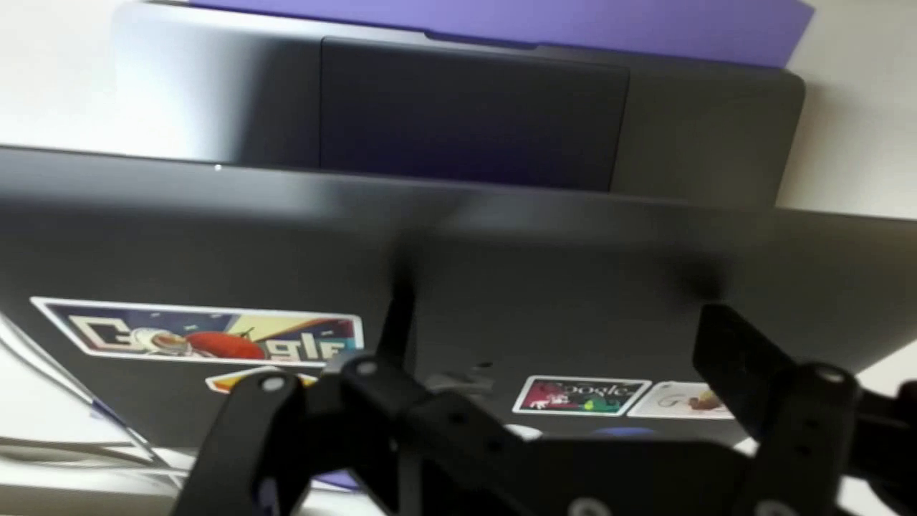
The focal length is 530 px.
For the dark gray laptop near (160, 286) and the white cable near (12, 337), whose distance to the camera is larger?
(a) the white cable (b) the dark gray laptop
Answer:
a
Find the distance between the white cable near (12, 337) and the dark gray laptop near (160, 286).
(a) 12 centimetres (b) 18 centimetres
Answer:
b
